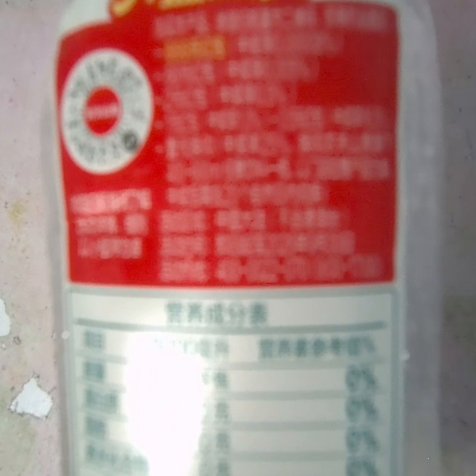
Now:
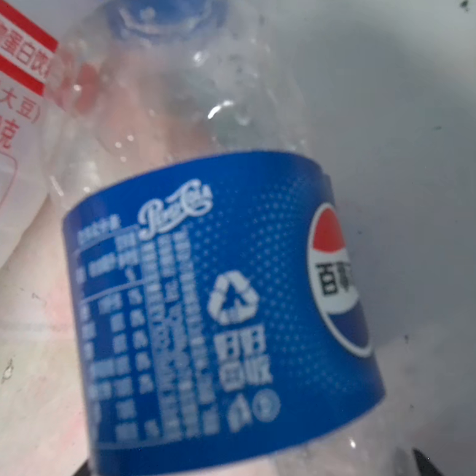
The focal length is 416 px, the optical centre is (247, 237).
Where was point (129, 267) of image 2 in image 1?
moved
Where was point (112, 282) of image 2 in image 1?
moved
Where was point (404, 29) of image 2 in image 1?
out of view
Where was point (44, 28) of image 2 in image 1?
out of view
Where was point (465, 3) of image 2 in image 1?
out of view
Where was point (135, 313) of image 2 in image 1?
moved
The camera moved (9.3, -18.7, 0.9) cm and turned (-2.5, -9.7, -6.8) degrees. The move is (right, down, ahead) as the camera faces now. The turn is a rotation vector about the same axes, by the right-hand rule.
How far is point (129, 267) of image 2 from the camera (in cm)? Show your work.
Same point in image 1: it moved, so can't triangulate
Depth: about 6.4 cm
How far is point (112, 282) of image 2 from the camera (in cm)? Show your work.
Same point in image 1: it moved, so can't triangulate
Depth: about 6.5 cm
